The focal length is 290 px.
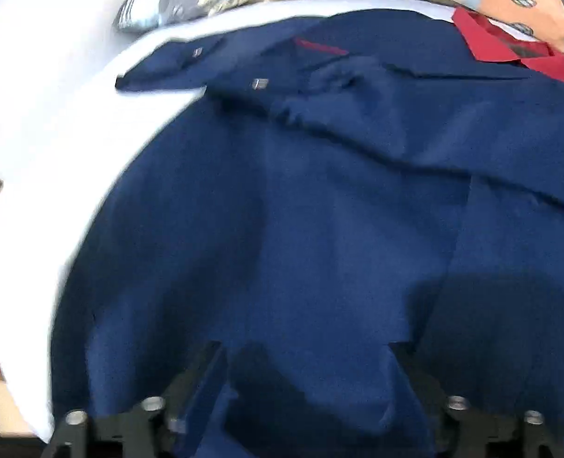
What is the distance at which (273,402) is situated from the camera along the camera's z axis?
106 mm

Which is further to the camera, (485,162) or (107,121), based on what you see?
(107,121)

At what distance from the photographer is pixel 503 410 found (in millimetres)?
72

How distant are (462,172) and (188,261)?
15.5cm

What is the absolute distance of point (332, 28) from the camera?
247 mm

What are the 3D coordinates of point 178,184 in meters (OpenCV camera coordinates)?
(-0.064, -0.029, 0.168)

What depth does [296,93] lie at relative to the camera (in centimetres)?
19.0

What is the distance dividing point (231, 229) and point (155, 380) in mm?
87

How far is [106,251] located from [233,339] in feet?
0.33

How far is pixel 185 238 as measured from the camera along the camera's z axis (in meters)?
0.15

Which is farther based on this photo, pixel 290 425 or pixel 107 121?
pixel 107 121

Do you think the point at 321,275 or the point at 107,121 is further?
the point at 107,121

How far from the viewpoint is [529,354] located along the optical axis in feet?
0.26

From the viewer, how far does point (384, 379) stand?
9.8cm

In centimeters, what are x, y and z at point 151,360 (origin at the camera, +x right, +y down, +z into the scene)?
(-6.7, 6.3, 12.1)

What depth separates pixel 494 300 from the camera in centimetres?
9.7

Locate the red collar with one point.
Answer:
[512,50]

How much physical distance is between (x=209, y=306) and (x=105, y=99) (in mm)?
398

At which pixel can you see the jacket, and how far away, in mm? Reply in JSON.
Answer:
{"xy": [344, 208], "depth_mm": 140}
